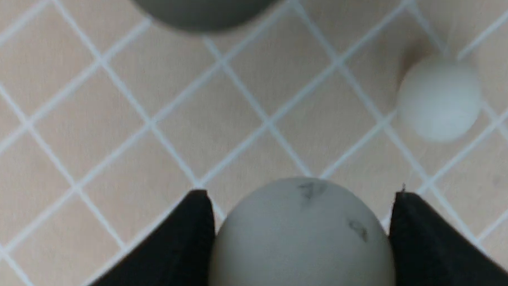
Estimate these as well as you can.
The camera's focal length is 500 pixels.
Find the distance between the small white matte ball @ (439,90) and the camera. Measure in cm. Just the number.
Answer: 23.8
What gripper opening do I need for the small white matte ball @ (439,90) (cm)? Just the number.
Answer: 4.0
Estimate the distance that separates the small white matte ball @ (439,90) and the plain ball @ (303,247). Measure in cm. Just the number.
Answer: 16.3
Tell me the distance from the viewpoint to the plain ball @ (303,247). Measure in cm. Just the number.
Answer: 9.4
